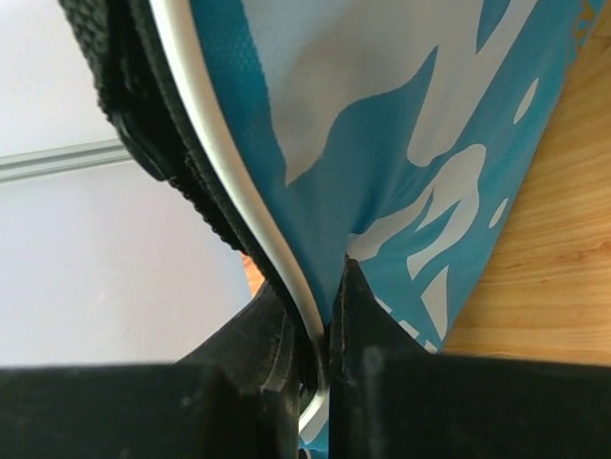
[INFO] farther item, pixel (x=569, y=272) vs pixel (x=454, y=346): Pixel (x=454, y=346).
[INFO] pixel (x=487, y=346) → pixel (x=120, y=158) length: 65.6 cm.
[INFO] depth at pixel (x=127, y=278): 80.2 cm.
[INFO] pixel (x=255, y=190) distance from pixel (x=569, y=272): 24.7 cm.
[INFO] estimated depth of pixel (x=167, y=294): 81.8 cm.
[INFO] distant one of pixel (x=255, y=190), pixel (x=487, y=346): Pixel (x=487, y=346).
